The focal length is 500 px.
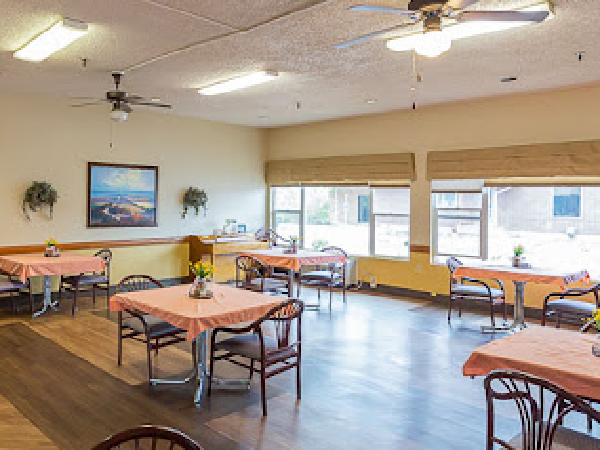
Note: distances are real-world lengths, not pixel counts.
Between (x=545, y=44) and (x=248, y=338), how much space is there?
11.8ft

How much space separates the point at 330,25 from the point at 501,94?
3837 mm

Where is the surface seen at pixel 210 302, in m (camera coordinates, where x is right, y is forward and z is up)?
(-0.71, 3.75, -0.58)

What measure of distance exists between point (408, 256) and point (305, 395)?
4511 mm

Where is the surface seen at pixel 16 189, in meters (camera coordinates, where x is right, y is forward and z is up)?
(-3.85, 6.17, 0.48)

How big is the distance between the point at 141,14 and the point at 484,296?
4718 mm

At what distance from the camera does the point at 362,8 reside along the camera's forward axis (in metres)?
2.69

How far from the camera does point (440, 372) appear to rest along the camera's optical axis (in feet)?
15.4

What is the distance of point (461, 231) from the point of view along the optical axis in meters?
7.72

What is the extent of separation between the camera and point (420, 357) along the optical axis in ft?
16.7

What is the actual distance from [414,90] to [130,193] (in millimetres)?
4350

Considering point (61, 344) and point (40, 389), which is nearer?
point (40, 389)

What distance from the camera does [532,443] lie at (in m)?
2.39

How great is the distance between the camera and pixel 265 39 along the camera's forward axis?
13.7 ft

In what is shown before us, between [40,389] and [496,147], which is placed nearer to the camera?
[40,389]

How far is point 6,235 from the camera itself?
613 cm

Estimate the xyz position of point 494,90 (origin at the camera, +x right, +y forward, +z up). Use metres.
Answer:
(2.35, 6.69, 1.71)

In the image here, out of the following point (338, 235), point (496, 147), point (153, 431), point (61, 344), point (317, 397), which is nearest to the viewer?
point (153, 431)

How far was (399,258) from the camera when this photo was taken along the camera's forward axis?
824 cm

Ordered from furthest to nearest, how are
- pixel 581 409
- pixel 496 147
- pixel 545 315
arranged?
pixel 496 147 > pixel 545 315 > pixel 581 409

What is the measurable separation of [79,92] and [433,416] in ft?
18.2

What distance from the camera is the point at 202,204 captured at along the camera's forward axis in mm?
8544

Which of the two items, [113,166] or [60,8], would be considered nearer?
[60,8]
